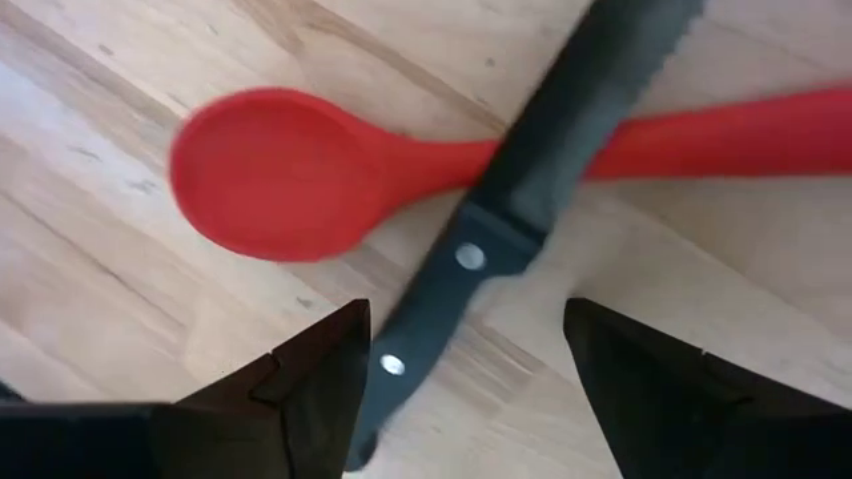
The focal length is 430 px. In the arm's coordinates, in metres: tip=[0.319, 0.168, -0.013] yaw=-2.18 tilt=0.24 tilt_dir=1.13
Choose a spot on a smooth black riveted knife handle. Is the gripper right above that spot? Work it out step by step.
Smooth black riveted knife handle: at (481, 252)
Where the gripper would land: (469, 313)
Offset right in the picture ≈ 0.004 m
Offset up in the picture ≈ 0.024 m
Picture right, in the arm's axes = (cos(yaw), sin(yaw)) = (cos(-2.18), sin(-2.18)) = (-0.572, -0.820)
Picture up, in the arm's axes = (-sin(yaw), cos(yaw)) = (0.820, -0.572)
Move = offset right × picture right + offset up × picture up = 0.004 × (-0.572, -0.820) + 0.024 × (0.820, -0.572) = (0.017, -0.017) m
New position = tip + move = (0.319, 0.168) + (0.017, -0.017) = (0.336, 0.151) m
Distance to move = √(0.017² + (-0.017)²) = 0.024 m
Lined up (within 0.02 m)? 0.024 ≥ 0.02, so no
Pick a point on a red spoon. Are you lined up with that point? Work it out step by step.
Red spoon: at (294, 174)
Where the gripper would land: (469, 313)
Offset right in the picture ≈ -0.037 m
Offset up in the picture ≈ 0.037 m
Picture right, in the arm's axes = (cos(yaw), sin(yaw)) = (cos(-2.18), sin(-2.18)) = (-0.572, -0.820)
Picture up, in the arm's axes = (-sin(yaw), cos(yaw)) = (0.820, -0.572)
Move = offset right × picture right + offset up × picture up = -0.037 × (-0.572, -0.820) + 0.037 × (0.820, -0.572) = (0.052, 0.009) m
New position = tip + move = (0.319, 0.168) + (0.052, 0.009) = (0.371, 0.177) m
Distance to move = √(0.052² + 0.009²) = 0.053 m
Lined up (within 0.02 m)? 0.053 ≥ 0.02, so no
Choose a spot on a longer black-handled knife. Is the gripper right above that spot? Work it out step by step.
Longer black-handled knife: at (622, 40)
Where the gripper would land: (469, 313)
Offset right in the picture ≈ 0.025 m
Offset up in the picture ≈ 0.062 m
Picture right, in the arm's axes = (cos(yaw), sin(yaw)) = (cos(-2.18), sin(-2.18)) = (-0.572, -0.820)
Picture up, in the arm's axes = (-sin(yaw), cos(yaw)) = (0.820, -0.572)
Move = offset right × picture right + offset up × picture up = 0.025 × (-0.572, -0.820) + 0.062 × (0.820, -0.572) = (0.037, -0.056) m
New position = tip + move = (0.319, 0.168) + (0.037, -0.056) = (0.356, 0.112) m
Distance to move = √(0.037² + (-0.056)²) = 0.067 m
Lined up (within 0.02 m)? 0.067 ≥ 0.02, so no
